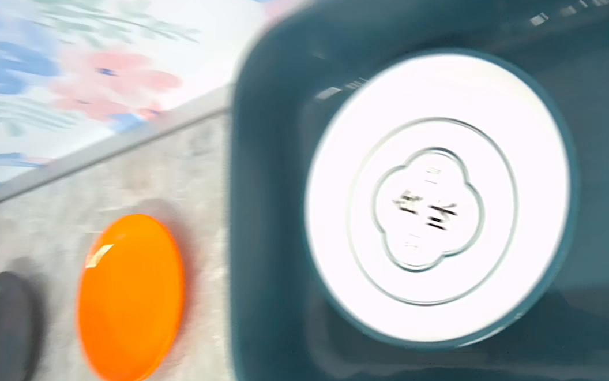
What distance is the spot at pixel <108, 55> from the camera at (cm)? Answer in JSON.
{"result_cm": 39.8}
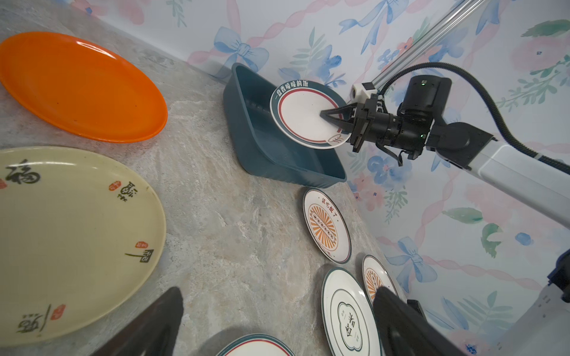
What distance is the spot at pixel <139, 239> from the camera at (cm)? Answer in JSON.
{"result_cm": 21.3}
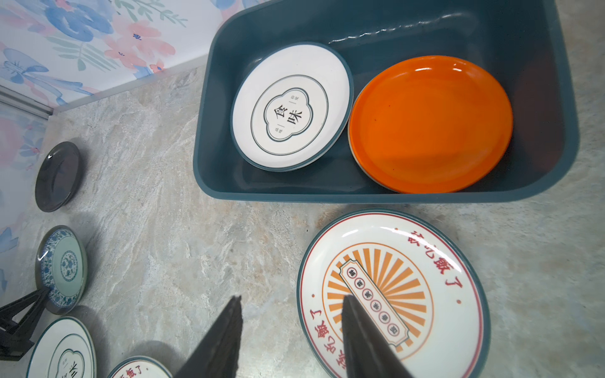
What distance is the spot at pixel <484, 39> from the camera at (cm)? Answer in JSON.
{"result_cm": 24.0}
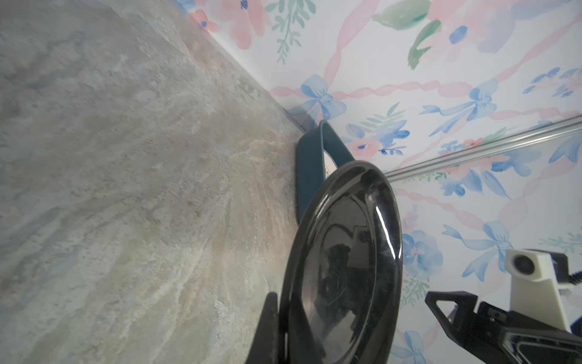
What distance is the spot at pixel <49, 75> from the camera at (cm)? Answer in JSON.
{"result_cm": 15.3}
